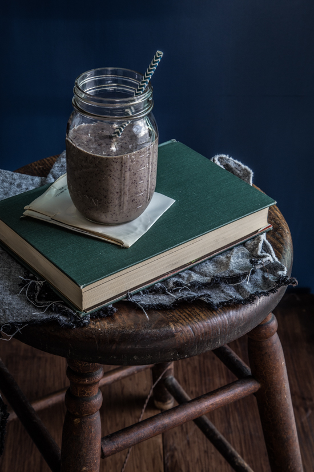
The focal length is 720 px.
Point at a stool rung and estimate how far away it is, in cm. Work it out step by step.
Location: (177, 415)
Edges: (101, 448), (257, 381)
Size in the image = √((257 - 101)² + (448 - 381)²) = 170 px
Actual size ≈ 17.5 cm
Distance = focal length × actual size / size in the image = 720 × 17.5 / 170 = 74.1 cm
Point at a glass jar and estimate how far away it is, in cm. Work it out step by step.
Location: (108, 155)
Edges: (110, 67), (111, 223)
Size in the image = √((111 - 110)² + (223 - 67)²) = 156 px
Actual size ≈ 13.0 cm
Distance = focal length × actual size / size in the image = 720 × 13.0 / 156 = 60.0 cm
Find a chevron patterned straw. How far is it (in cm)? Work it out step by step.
Location: (142, 86)
Edges: (113, 138), (160, 51)
Size in the image = √((160 - 113)² + (138 - 51)²) = 99 px
Actual size ≈ 8.0 cm
Distance = focal length × actual size / size in the image = 720 × 8.0 / 99 = 58.2 cm
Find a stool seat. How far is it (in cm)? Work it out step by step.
Location: (163, 325)
Edges: (21, 341), (284, 288)
Size in the image = √((284 - 21)² + (341 - 288)²) = 268 px
Actual size ≈ 22.3 cm
Distance = focal length × actual size / size in the image = 720 × 22.3 / 268 = 59.9 cm
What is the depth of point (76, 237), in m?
0.619
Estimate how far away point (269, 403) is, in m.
0.774
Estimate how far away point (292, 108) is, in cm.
103.9
